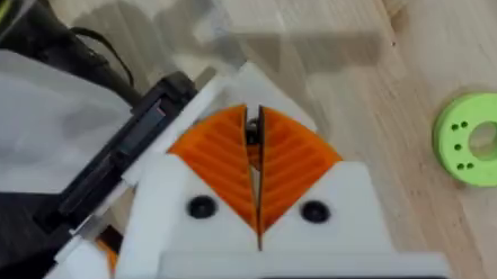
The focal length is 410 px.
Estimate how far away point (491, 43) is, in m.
0.388
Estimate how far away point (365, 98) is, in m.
0.395
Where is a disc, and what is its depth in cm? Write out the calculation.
Location: (484, 137)
Opposite edges: (484, 93), (484, 186)
Size in the image = 186 − 93 = 93 px
Physical size ≈ 8.6 cm
Distance = focal length × physical size / size in the image = 410 × 8.6 / 93 = 37.9 cm
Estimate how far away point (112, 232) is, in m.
0.248
